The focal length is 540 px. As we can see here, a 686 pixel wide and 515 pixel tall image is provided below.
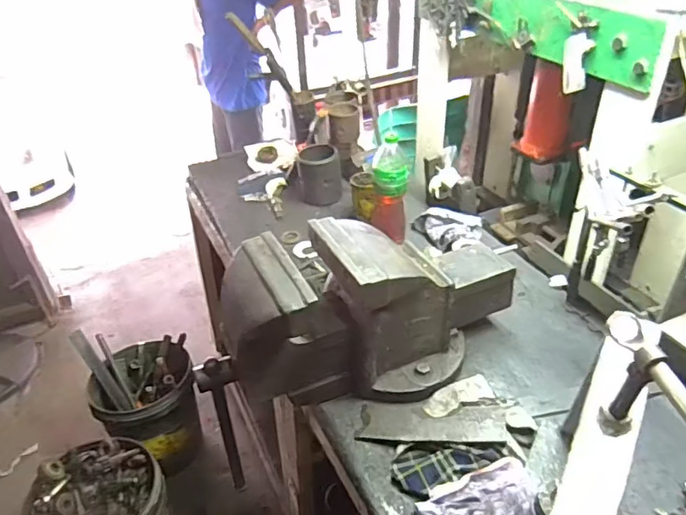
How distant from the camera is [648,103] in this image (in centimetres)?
98.2

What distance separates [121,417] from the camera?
159.0cm

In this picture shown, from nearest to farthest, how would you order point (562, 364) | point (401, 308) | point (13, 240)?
point (401, 308) < point (562, 364) < point (13, 240)

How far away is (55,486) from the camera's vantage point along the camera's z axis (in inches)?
52.16

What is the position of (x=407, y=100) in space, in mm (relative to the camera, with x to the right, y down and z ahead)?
(204, -499, 1731)

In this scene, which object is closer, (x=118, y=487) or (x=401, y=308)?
(x=401, y=308)

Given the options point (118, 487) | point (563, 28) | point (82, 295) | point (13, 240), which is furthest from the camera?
point (82, 295)

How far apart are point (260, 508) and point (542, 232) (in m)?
1.162

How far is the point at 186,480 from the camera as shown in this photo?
168.3 cm

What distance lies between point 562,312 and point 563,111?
540 mm

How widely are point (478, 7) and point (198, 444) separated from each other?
4.892 feet

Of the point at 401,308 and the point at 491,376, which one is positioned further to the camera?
the point at 491,376

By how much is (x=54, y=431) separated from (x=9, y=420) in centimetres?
15.4

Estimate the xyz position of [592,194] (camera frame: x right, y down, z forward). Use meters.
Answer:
(0.408, -0.103, 0.887)

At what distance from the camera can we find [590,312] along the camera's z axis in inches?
42.09

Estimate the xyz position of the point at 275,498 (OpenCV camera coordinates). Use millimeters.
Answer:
(-204, 734, 1653)

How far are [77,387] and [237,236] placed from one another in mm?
1172

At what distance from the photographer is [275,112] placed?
2.420 metres

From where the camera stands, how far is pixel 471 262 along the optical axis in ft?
3.266

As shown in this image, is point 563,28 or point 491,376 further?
point 563,28

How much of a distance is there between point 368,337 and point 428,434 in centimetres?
17.5

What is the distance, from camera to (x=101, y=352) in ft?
5.549

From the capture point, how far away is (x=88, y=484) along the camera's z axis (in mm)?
1343
